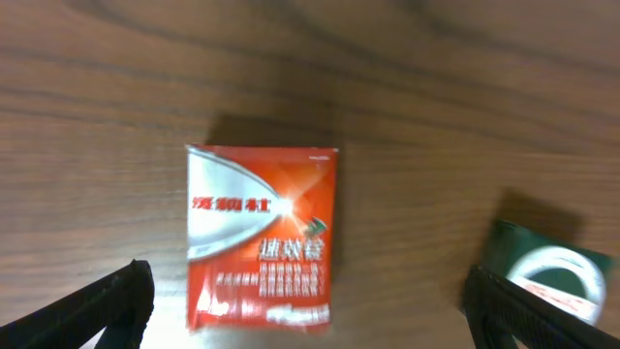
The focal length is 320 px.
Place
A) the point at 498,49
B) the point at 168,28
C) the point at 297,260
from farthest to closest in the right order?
the point at 498,49 → the point at 168,28 → the point at 297,260

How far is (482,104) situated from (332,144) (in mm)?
96

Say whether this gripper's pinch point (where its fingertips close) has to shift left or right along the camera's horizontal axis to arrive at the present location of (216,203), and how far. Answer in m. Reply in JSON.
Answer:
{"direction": "left", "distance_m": 0.040}

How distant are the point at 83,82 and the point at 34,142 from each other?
40mm

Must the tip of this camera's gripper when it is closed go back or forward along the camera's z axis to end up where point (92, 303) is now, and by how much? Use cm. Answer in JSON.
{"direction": "back", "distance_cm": 2.5}

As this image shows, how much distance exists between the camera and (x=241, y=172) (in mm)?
140

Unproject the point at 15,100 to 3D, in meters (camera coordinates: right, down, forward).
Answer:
(-0.149, -0.037, 0.160)

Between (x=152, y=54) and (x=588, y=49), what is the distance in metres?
0.259

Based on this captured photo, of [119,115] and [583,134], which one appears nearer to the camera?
[119,115]

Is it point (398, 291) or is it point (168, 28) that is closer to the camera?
point (168, 28)

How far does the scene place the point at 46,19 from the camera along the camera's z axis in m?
0.158

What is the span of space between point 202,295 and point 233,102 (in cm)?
9.9

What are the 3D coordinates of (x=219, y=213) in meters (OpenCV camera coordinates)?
(-0.039, 0.018, 0.140)

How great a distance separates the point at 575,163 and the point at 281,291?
201 millimetres

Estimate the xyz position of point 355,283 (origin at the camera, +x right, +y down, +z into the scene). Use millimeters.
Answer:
(29, 66, 187)

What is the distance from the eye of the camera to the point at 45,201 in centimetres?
16.5

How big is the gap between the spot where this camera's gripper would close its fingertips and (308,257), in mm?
50

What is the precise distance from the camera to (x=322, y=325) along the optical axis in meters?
0.149

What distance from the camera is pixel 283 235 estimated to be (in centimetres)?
14.3

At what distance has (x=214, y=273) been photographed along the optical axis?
0.142m

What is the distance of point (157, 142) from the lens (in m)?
0.169

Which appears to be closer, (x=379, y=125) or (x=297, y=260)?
(x=297, y=260)

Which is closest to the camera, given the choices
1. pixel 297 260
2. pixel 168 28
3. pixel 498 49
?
pixel 297 260

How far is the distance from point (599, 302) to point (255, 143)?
0.213 metres

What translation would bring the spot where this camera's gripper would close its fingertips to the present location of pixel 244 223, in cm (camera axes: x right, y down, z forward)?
(-2.8, -1.2, 4.6)

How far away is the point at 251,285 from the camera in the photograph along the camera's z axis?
144 millimetres

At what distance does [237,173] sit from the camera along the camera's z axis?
0.458ft
